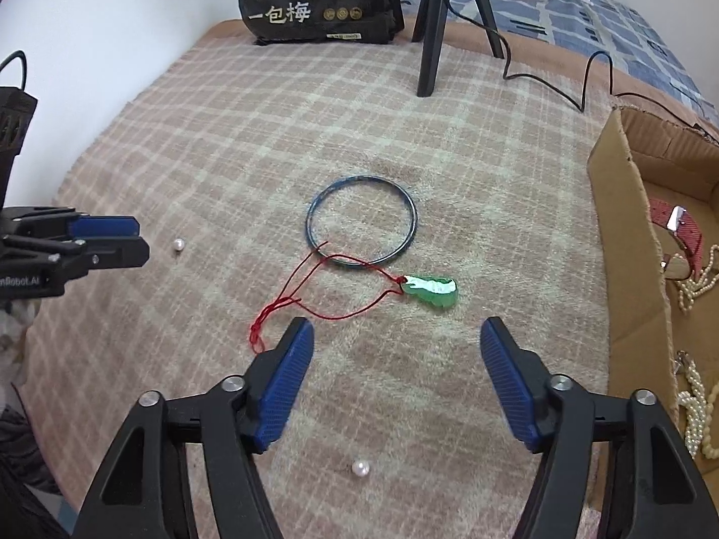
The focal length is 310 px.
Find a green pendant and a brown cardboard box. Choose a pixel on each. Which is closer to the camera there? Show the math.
Green pendant: at (438, 292), depth: about 16.5 cm
Brown cardboard box: at (626, 173), depth: about 14.0 cm
Depths: 14.0 < 16.5
Answer: brown cardboard box
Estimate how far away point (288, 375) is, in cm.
8.7
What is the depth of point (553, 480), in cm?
4.2
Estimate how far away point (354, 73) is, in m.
0.294
